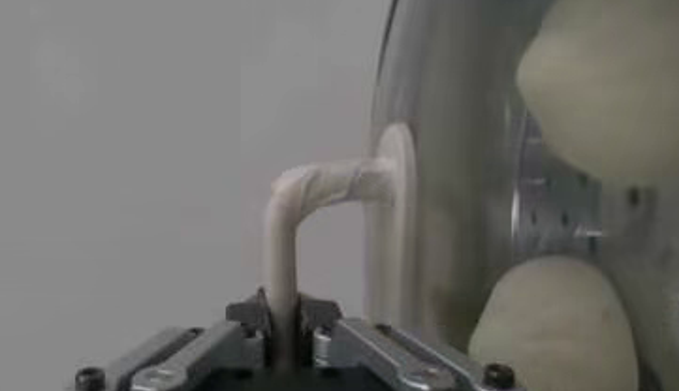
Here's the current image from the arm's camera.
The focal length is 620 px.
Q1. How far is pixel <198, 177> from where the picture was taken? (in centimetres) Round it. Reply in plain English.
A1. In this image, the depth of pixel <198, 177> is roughly 49 cm.

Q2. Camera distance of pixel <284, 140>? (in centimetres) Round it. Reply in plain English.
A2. Pixel <284, 140> has a depth from the camera of 49 cm.

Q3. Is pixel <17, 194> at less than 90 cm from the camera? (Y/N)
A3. Y.

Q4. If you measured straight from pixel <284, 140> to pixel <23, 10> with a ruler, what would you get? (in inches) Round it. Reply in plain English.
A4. A string stretched from pixel <284, 140> to pixel <23, 10> would measure 9 in.

